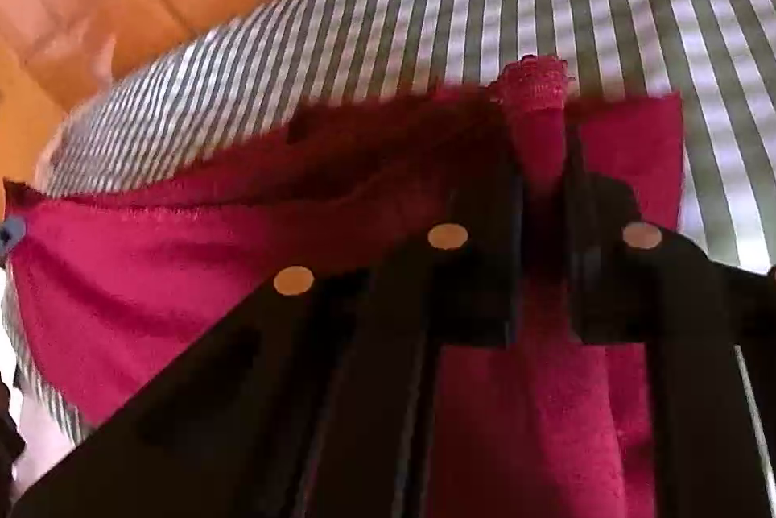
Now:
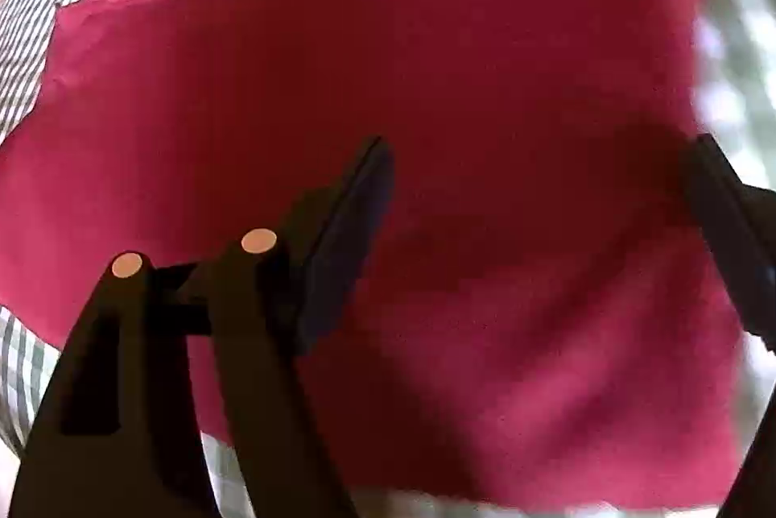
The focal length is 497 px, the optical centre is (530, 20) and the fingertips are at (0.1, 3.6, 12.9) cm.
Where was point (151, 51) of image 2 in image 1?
[232, 205]
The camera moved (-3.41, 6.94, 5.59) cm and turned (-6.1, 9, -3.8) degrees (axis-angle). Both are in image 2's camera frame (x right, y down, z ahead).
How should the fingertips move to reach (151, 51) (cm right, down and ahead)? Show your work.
In image 1: (232, 205)
Lens distortion: too large to triangulate
Estimated depth ≈ 22.9 cm
Right of the camera ≈ -22.3 cm
Down from the camera ≈ 1.8 cm
Offset = (right, down, depth) - fingertips = (-22.3, 1.8, 22.9) - (0.1, 3.6, 12.9) = (-22.4, -1.8, 10.0) cm
If I closed now, would that point be between the fingertips? no
